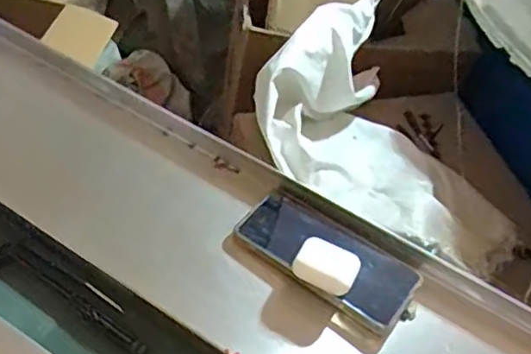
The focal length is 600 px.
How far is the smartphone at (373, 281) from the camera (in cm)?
53.6
